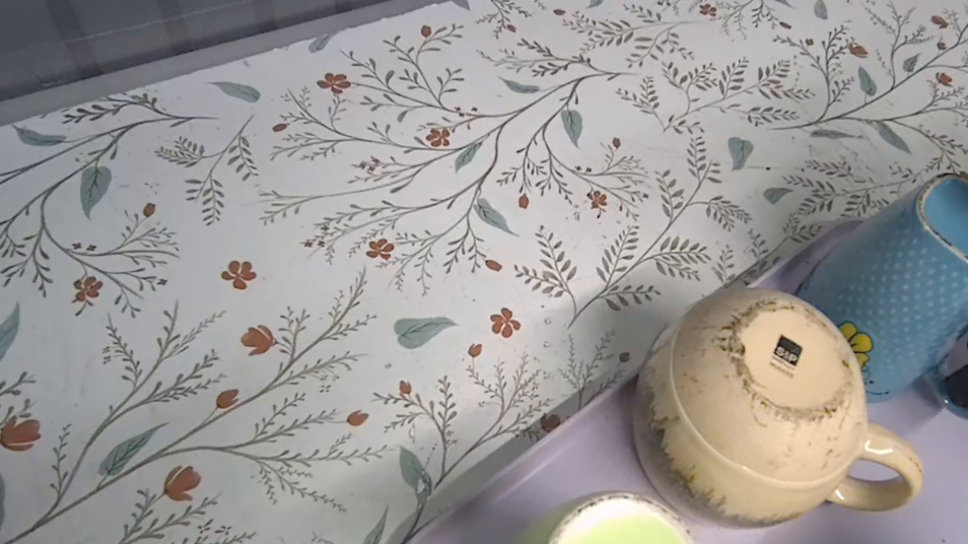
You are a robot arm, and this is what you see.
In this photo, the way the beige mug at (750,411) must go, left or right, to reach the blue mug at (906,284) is right.
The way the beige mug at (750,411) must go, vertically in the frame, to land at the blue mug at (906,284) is up.
